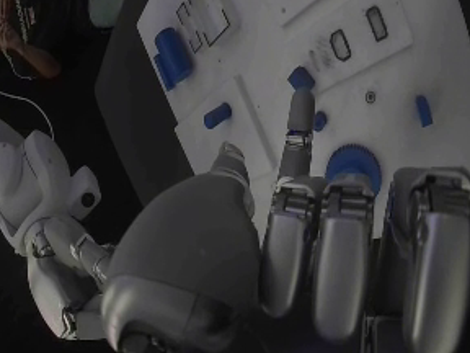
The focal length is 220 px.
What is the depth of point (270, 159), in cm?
27.1
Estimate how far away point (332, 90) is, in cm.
20.8
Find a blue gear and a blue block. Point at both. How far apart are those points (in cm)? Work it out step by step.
Blue gear: at (354, 160), depth ≈ 20.3 cm
Blue block: at (301, 79), depth ≈ 19.4 cm
Offset across the image ≈ 8.1 cm
Depth offset = 20.3 - 19.4 = 0.9 cm
Distance = sqrt(offset across the image^2 + depth offset^2) = sqrt(8.1^2 + 0.9^2) = 8.1 cm
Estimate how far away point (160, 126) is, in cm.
39.9
